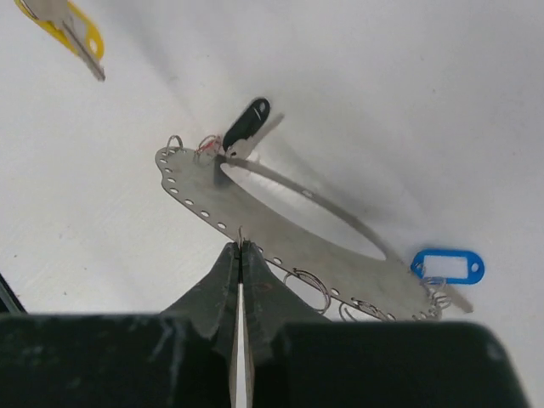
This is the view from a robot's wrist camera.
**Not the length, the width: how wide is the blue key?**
0.9 inches.

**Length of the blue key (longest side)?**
1.9 inches.

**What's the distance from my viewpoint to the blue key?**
9.8 inches.

